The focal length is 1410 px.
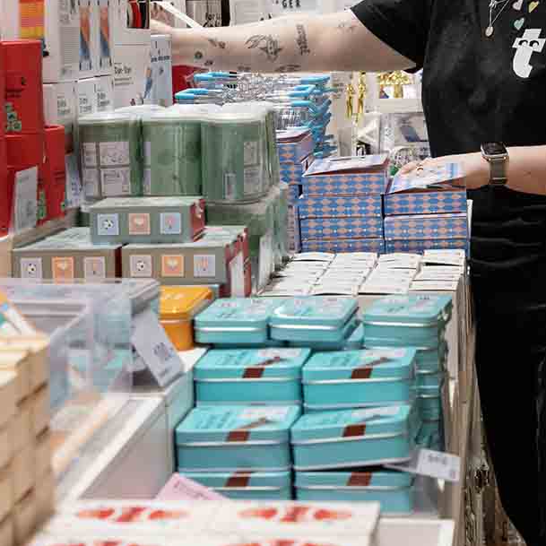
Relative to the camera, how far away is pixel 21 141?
244 centimetres

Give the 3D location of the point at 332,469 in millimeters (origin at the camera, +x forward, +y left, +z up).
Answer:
(1907, -80, -264)

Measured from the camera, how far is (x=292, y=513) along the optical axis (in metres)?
1.30

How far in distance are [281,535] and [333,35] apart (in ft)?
6.55

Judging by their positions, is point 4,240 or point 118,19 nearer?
point 4,240

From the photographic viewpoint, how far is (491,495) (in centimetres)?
411

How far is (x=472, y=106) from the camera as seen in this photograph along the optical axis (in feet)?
8.85

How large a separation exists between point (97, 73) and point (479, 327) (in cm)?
94

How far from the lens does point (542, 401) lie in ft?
8.72

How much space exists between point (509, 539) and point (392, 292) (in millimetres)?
1737

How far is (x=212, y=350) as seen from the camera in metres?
2.21

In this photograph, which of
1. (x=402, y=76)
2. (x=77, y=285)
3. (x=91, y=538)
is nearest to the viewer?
(x=91, y=538)

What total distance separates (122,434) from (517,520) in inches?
53.5

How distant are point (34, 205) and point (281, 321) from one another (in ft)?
1.86

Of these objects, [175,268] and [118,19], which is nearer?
[175,268]

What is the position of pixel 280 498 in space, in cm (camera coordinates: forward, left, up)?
(191, -1, -30)

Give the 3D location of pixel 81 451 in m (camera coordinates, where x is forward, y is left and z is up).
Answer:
(1.62, 0.22, -0.20)

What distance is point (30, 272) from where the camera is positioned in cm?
239

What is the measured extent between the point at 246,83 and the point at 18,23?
1.34 metres

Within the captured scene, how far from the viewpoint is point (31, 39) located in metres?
2.57

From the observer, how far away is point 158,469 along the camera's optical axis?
186 centimetres

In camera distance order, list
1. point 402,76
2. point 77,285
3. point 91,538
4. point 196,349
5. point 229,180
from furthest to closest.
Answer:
1. point 402,76
2. point 229,180
3. point 196,349
4. point 77,285
5. point 91,538

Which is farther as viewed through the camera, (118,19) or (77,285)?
(118,19)
